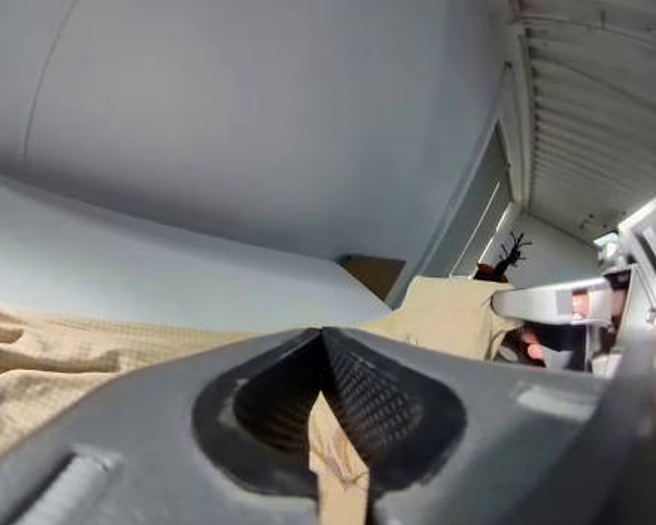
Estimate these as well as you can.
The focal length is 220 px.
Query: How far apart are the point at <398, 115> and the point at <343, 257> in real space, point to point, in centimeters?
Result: Close to 64.4 centimeters.
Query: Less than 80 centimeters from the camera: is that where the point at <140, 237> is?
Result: Yes
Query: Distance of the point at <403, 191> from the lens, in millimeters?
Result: That's 1021 millimeters.
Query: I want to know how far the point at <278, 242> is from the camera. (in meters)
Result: It's 0.739 meters away.
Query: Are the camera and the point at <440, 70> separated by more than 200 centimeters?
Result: No
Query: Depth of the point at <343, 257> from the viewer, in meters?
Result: Looks like 1.012 meters.
